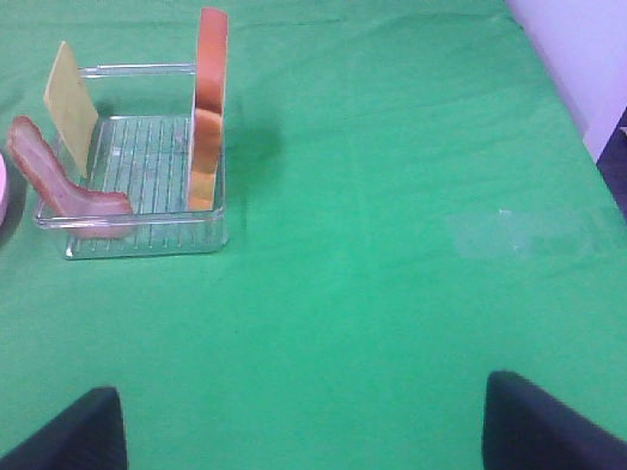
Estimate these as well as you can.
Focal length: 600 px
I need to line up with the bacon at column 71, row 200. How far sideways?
Left by 16.0 cm.
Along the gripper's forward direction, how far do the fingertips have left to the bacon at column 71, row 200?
Approx. 33.8 cm.
